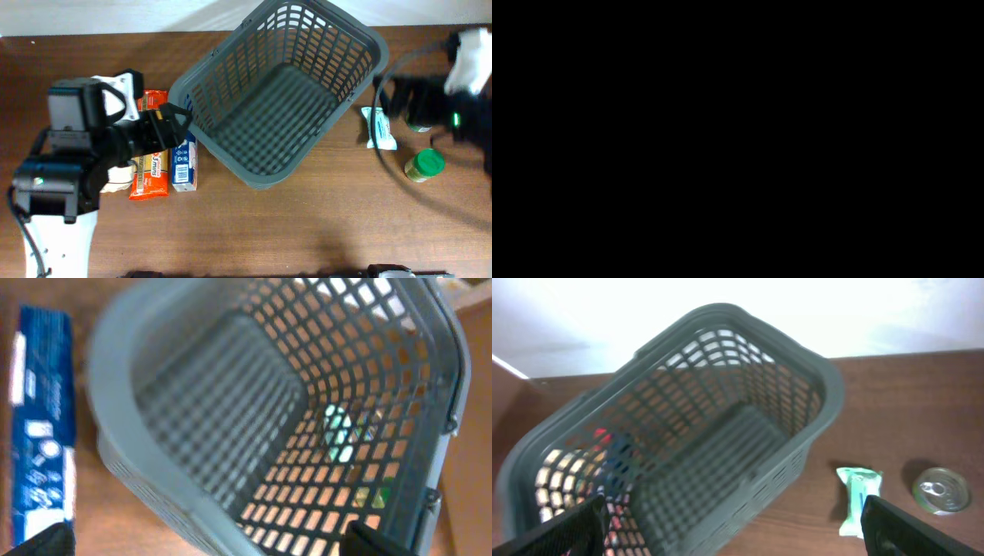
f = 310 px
fingertips to the blue box located at (44, 429) along approach axis: 21.3cm
the blue box located at (44, 429) lateral side: left
